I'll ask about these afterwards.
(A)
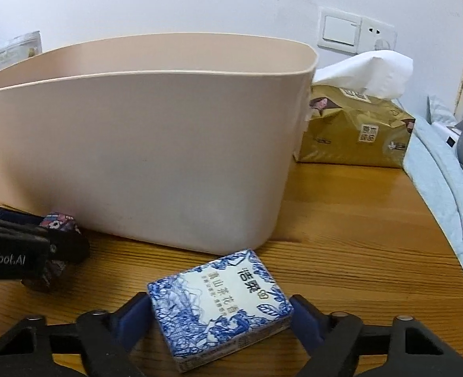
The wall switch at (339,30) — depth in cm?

That's 52.3 cm.

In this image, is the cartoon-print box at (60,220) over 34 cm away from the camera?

No

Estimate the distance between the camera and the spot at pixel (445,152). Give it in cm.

33.0 cm, roughly.

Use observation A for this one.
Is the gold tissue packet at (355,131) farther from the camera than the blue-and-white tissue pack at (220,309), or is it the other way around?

The more distant is the gold tissue packet.

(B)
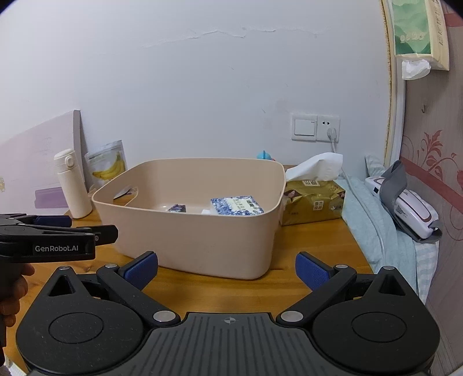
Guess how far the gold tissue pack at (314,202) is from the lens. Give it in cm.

Roughly 38.3 cm.

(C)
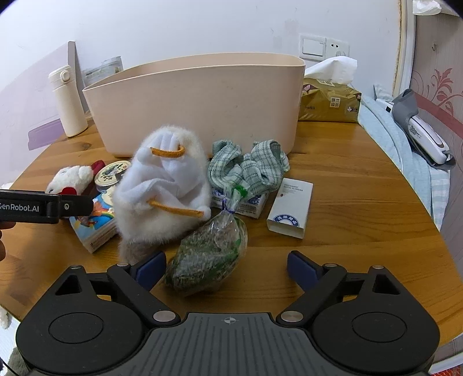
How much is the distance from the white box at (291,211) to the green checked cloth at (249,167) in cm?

Looks like 5.1 cm.

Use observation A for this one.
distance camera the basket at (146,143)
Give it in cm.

Looks like 13.2 cm.

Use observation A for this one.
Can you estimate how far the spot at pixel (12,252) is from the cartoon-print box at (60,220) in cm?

About 7.4 cm, straight-line.

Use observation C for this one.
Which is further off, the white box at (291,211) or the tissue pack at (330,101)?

Looks like the tissue pack.

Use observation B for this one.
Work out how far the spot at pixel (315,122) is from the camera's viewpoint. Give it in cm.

64.3 cm, roughly.

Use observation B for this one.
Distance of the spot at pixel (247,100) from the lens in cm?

Somewhere near 63.0 cm.

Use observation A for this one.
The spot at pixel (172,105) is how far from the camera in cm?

11.8 cm.

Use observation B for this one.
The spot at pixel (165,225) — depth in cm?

That's 25.5 cm.

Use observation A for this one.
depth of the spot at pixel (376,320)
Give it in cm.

Its depth is about 15.1 cm.

